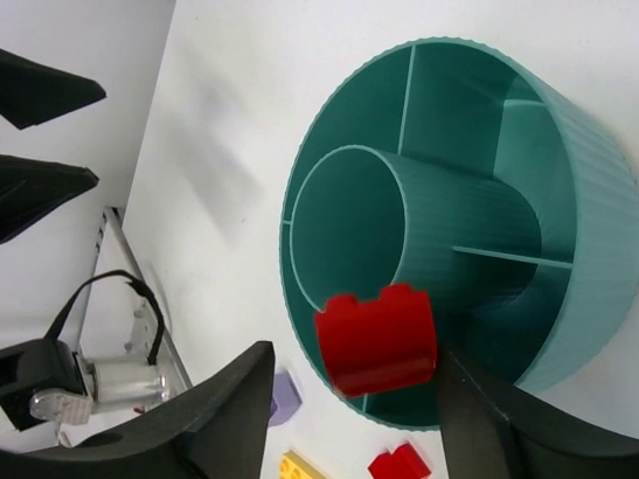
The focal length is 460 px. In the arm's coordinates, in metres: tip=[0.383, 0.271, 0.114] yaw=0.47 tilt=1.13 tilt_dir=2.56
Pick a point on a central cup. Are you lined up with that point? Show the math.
Central cup: at (380, 219)
Spot straight below the gripper: (508, 337)
Offset right in the image ≈ -0.033 m
Offset up in the image ≈ 0.055 m
Image right, in the arm's axes = (cos(yaw), sin(yaw)) = (cos(0.47), sin(0.47)) = (0.892, 0.453)
Image up, in the arm's axes = (-sin(yaw), cos(yaw)) = (-0.453, 0.892)
Move = offset right × image right + offset up × image up = -0.033 × (0.892, 0.453) + 0.055 × (-0.453, 0.892) = (-0.054, 0.034) m
Target = tip + move = (0.383, 0.271) + (-0.054, 0.034) = (0.329, 0.305) m
Length of the move = √((-0.054)² + 0.034²) = 0.064 m
Lined up (within 0.02 m)? 0.064 ≥ 0.02, so no
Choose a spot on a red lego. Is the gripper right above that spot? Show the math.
Red lego: at (377, 344)
Spot straight below the gripper: (508, 337)
Offset right in the image ≈ 0.020 m, ignoring height (the point only appears left of the landing spot because of the viewpoint)
Offset up in the image ≈ 0.004 m
Image right, in the arm's axes = (cos(yaw), sin(yaw)) = (cos(0.47), sin(0.47)) = (0.892, 0.453)
Image up, in the arm's axes = (-sin(yaw), cos(yaw)) = (-0.453, 0.892)
Move = offset right × image right + offset up × image up = 0.020 × (0.892, 0.453) + 0.004 × (-0.453, 0.892) = (0.016, 0.013) m
Target = tip + move = (0.383, 0.271) + (0.016, 0.013) = (0.399, 0.284) m
Length of the move = √(0.016² + 0.013²) = 0.021 m
Lined up (within 0.02 m)? 0.021 ≥ 0.02, so no
